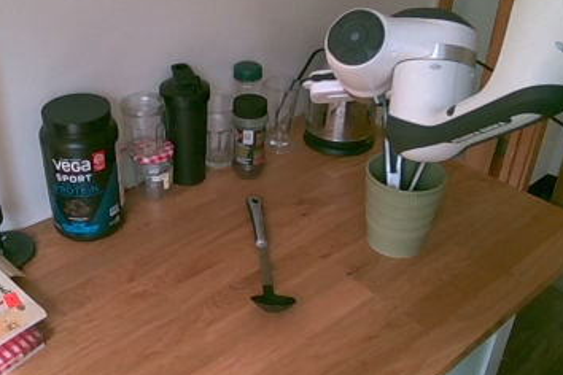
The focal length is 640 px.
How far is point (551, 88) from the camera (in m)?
0.566
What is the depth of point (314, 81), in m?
0.920
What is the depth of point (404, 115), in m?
0.744
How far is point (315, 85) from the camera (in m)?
0.934
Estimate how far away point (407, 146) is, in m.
0.742
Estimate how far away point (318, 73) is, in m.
0.934
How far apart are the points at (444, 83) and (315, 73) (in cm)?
23.7
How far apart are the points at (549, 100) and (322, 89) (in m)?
0.384
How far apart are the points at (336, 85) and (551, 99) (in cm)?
37.3
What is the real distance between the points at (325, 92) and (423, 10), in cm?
20.7
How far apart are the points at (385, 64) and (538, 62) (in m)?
0.210
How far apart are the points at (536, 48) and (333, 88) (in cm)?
38.4
